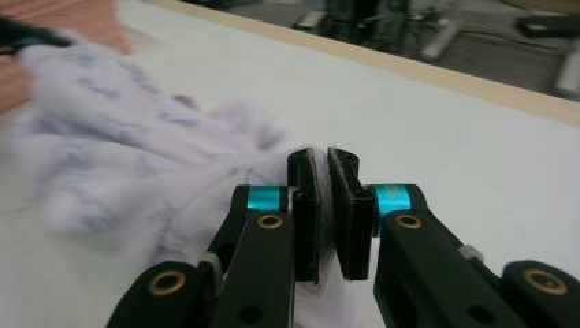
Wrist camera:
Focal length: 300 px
**Does point <417, 306> appear deeper in the image than point <393, 115>? Yes or no?**
No.

**Determine the distance from point <229, 59> to point <520, 141>.**
0.330 metres.

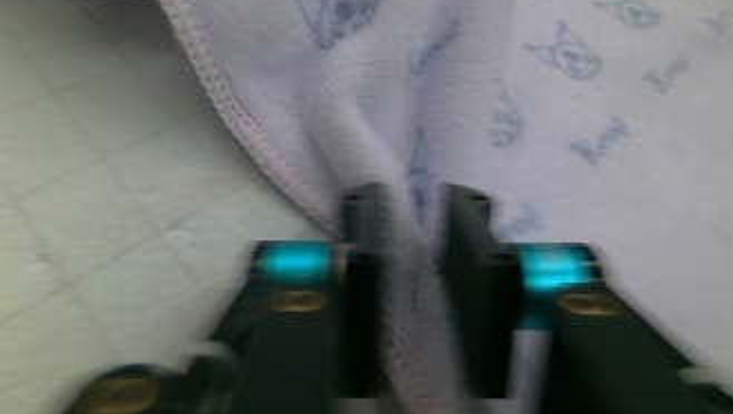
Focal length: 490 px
**Does point <94, 328> appear deeper in the image than point <10, 81>? Yes or no?**
No.

**Determine the distance from point <451, 359> to point <10, 81>.**
0.121 metres.

